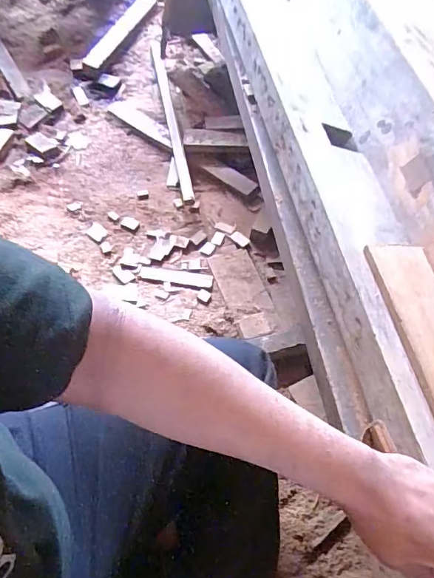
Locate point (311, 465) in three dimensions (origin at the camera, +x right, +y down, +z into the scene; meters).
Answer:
(0.076, 0.143, 0.343)

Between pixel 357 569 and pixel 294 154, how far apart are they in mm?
662

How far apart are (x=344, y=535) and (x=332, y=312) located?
38.8cm

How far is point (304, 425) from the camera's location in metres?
0.34

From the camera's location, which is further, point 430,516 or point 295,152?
point 295,152

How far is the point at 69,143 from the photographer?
1.25m

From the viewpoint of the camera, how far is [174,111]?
1356 millimetres

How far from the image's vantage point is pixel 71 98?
1.35 metres

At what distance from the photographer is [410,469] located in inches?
14.51

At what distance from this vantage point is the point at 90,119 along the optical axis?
1.33m

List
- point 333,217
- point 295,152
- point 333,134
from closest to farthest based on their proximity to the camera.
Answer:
point 333,217 < point 295,152 < point 333,134

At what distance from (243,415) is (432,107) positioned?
61.8 centimetres

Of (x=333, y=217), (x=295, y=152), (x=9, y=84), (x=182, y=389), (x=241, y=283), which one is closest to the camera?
(x=182, y=389)

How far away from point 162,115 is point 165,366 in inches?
44.40

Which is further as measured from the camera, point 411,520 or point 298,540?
point 298,540

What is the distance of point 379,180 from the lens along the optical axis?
0.76 meters

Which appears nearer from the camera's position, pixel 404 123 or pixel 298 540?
pixel 298 540

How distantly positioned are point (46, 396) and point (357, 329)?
15.04 inches

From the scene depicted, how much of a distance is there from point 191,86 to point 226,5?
44.4cm

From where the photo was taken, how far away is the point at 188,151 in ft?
3.98

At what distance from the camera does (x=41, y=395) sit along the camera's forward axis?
0.30 m

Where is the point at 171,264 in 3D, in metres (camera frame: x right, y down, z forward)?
(-0.101, -0.045, 1.038)

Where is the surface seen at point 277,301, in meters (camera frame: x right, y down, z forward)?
(0.131, 0.037, 0.980)
